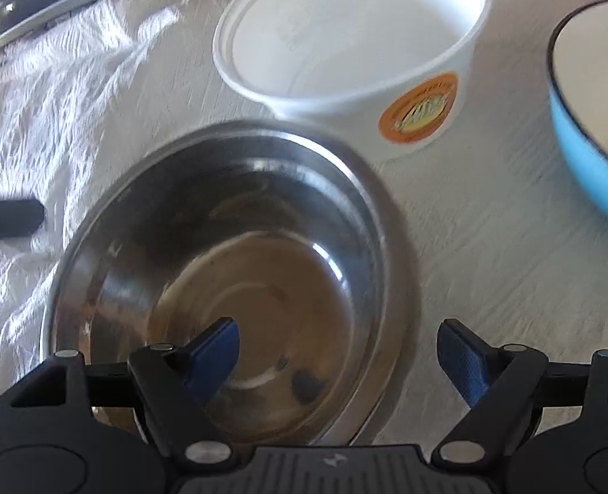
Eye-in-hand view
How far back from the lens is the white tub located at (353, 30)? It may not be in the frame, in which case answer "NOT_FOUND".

Approx. 26.0 centimeters.

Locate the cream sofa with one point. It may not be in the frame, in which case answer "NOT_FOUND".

NOT_FOUND

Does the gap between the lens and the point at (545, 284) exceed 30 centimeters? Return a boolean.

False

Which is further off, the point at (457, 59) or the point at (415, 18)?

The point at (415, 18).

